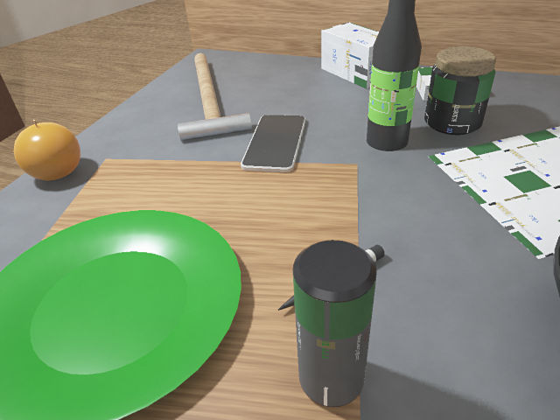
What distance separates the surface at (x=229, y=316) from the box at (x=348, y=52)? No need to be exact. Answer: 57 cm.
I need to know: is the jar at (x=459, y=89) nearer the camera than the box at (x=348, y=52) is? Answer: Yes.
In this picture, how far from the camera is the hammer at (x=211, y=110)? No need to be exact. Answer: 70 cm.
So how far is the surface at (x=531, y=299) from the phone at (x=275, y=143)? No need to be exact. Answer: 38 cm.
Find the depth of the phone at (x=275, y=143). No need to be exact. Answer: 64 cm.
